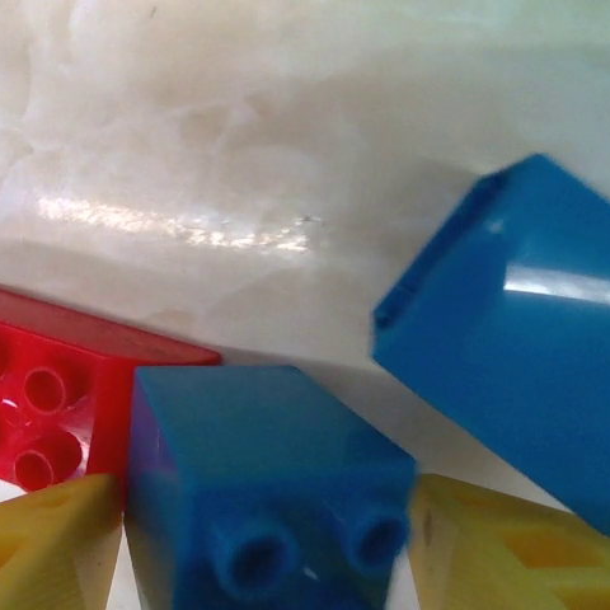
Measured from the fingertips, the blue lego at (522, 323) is 0.057 m away.
